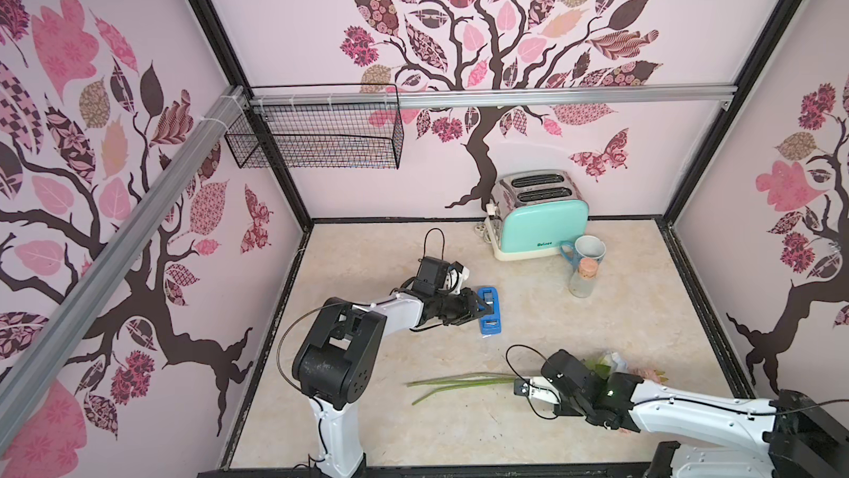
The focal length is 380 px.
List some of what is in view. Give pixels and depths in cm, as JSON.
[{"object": "black wire basket", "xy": [303, 128], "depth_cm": 96.3}, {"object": "mint green toaster", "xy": [530, 213], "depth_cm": 100.4}, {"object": "blue floral mug", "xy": [591, 246], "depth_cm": 105.8}]
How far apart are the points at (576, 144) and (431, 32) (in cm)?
49.2
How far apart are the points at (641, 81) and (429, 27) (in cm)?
52.7
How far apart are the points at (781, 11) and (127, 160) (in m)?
1.27
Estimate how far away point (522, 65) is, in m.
0.91
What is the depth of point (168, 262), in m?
0.71
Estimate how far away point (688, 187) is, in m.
1.15
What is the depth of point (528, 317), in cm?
101.3
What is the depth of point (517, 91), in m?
0.95
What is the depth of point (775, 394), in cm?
86.6
